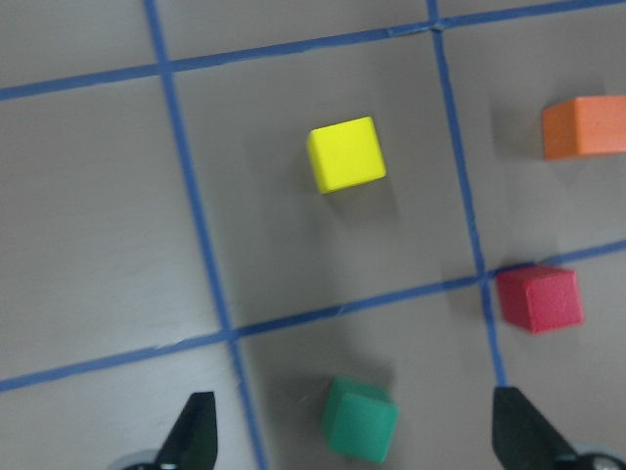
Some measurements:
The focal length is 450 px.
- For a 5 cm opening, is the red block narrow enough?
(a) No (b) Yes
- a
